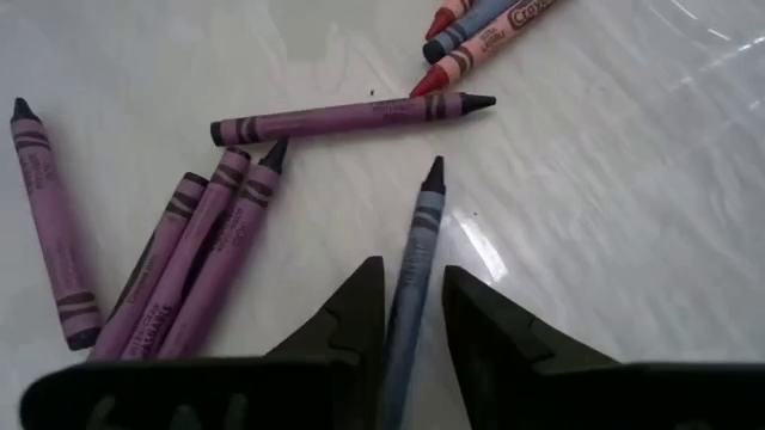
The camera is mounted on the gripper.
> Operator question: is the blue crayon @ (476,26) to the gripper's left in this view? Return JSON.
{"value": false}
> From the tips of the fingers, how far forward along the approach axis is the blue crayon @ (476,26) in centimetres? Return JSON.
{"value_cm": 3.9}
